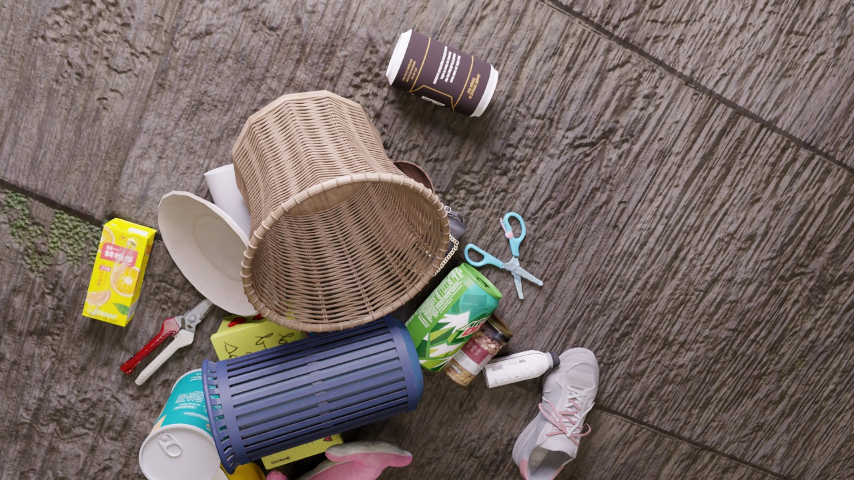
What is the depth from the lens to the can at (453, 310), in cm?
86.9
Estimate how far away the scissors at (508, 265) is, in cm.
89.1
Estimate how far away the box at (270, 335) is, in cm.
87.5
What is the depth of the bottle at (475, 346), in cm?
90.4
